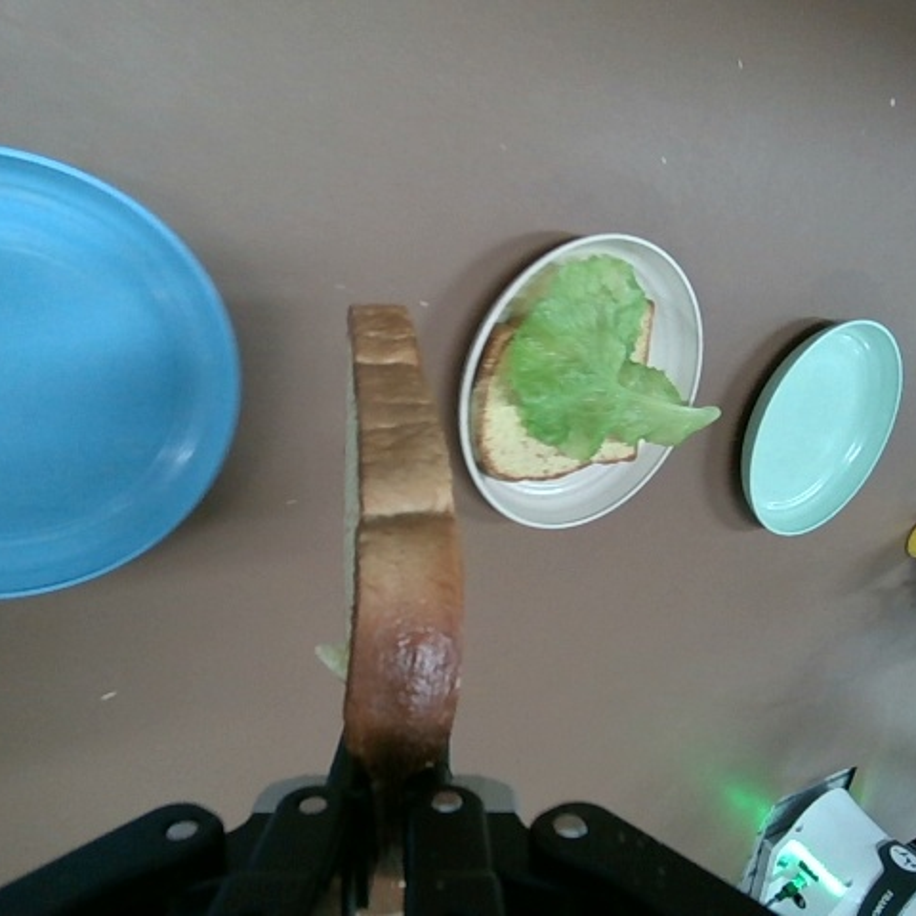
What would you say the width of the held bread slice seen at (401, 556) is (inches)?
0.7 in
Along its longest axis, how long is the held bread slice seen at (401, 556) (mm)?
98 mm
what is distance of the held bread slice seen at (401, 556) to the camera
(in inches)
4.9 in
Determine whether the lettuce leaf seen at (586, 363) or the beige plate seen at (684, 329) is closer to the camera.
the lettuce leaf
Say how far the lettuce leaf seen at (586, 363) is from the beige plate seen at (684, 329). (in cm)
12.7 cm
